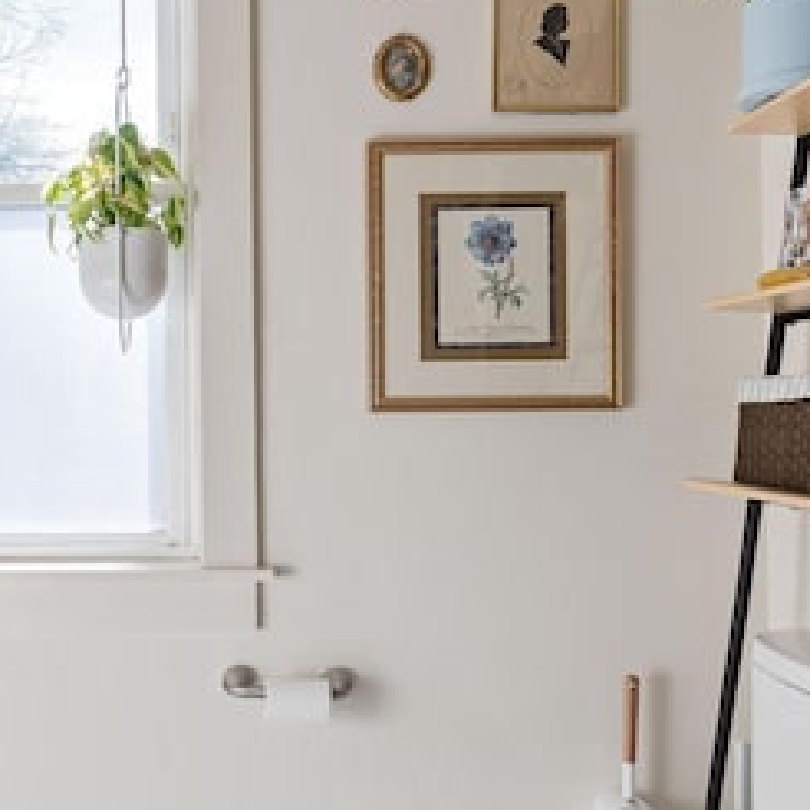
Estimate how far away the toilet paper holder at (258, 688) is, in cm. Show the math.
Opposite edges: (220, 679), (356, 684)
Real size ≈ 22.1 cm
Size in pixels = √((356 − 220)² + (684 − 679)²) = 136 px
Focal length ≈ 1200 px
Depth = focal length × real size / size in pixels = 1200 × 22.1 / 136 = 195.0 cm
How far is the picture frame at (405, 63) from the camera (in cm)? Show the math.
Opposite edges: (401, 33), (401, 103)
Real size ≈ 11.4 cm
Size in pixels = 103 − 33 = 70 px
Depth = focal length × real size / size in pixels = 1200 × 11.4 / 70 = 195.4 cm
